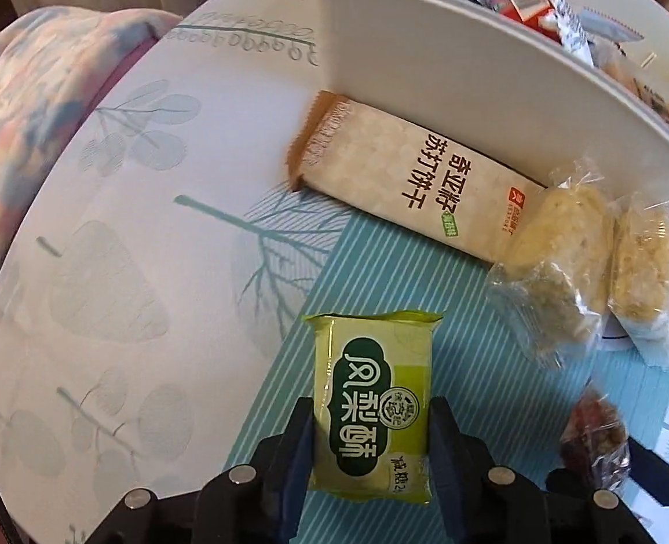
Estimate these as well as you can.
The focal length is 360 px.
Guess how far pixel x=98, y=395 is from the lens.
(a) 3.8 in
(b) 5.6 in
b
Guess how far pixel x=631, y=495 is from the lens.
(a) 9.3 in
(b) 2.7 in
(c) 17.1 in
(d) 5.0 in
d
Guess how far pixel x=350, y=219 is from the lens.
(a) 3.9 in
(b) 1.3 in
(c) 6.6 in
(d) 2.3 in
c
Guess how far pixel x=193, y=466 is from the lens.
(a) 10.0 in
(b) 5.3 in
b
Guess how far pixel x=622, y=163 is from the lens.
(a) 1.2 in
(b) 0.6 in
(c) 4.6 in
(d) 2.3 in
c
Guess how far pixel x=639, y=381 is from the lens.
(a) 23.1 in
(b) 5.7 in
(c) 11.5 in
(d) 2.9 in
b
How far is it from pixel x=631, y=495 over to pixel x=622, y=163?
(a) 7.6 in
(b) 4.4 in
a
